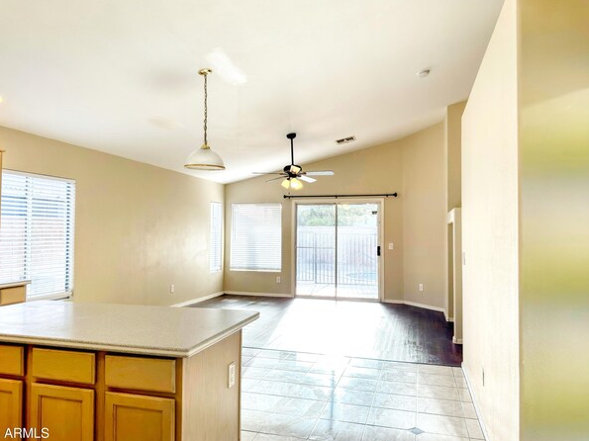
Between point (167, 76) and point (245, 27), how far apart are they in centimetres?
93

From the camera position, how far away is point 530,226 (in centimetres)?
174

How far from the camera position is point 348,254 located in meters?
8.45

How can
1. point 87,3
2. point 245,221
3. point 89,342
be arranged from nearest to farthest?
point 89,342 → point 87,3 → point 245,221

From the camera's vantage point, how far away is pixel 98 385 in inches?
71.8

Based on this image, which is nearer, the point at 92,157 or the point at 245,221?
the point at 92,157

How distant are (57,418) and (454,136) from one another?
5.98m

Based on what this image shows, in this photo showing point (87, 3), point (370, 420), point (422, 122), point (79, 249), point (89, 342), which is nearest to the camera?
point (89, 342)

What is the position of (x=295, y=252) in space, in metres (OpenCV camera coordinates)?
(0.02, 0.68, 8.70)

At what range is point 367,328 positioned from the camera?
5.88 meters

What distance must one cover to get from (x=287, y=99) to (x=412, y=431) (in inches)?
134

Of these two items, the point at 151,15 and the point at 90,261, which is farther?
the point at 90,261

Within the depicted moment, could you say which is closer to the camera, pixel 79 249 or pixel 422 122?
pixel 79 249

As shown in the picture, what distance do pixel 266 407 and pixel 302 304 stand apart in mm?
4663

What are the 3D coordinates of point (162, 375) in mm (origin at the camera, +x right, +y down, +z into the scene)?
(-556, 654, 1721)

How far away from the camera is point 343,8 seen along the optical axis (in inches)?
115

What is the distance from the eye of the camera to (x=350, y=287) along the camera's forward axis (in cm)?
848

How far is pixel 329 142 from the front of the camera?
7149 millimetres

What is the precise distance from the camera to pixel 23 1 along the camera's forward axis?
230 centimetres

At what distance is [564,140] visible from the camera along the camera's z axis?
1.72 m

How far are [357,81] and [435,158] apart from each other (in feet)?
11.6

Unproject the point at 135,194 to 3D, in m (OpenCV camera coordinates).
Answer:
(-2.34, -0.39, 5.96)

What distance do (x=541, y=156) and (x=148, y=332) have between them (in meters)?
1.91
